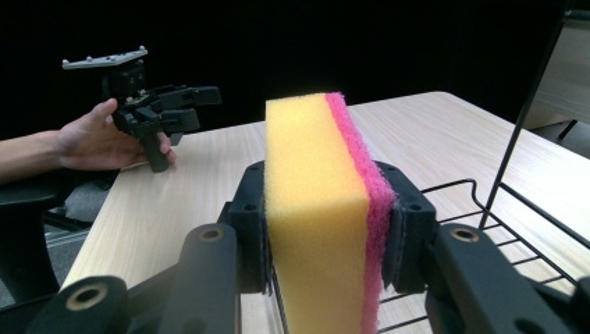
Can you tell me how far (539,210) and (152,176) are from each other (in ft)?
1.430

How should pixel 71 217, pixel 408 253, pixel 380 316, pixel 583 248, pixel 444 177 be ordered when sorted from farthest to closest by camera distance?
pixel 71 217
pixel 444 177
pixel 583 248
pixel 380 316
pixel 408 253

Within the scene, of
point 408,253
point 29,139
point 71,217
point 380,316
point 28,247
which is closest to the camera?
point 408,253

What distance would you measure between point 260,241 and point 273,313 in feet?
0.626

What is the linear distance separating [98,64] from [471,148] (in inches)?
18.89

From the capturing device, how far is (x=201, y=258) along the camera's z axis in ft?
0.203

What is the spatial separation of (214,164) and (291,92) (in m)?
0.470

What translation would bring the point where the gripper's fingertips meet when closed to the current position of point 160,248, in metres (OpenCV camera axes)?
(-0.146, 0.078, 0.197)

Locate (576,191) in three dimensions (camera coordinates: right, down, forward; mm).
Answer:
(299, 26, 318)

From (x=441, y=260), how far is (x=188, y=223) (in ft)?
1.027

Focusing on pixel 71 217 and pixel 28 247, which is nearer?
pixel 28 247

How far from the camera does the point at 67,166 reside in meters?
0.409

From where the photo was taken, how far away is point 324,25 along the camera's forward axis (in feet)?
2.545

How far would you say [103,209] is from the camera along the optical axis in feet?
1.232

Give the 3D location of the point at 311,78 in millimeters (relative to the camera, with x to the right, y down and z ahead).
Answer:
(46, -244, 838)

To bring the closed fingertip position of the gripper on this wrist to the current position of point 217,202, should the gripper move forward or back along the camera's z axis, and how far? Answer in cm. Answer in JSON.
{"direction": "forward", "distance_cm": 25.2}

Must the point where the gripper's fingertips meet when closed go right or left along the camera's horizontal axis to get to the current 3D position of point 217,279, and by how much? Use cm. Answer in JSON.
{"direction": "left", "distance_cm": 2.3}

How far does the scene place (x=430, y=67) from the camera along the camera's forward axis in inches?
35.66

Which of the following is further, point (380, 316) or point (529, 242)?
point (529, 242)

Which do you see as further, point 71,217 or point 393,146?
point 71,217

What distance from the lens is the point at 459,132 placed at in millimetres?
443

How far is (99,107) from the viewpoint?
357 mm

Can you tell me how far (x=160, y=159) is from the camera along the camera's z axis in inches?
16.75

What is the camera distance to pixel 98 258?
30.6cm

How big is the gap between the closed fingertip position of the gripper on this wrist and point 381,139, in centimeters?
36.3

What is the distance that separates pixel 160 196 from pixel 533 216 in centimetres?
41.6

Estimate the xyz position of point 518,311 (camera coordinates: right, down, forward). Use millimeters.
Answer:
(36, 23, 49)
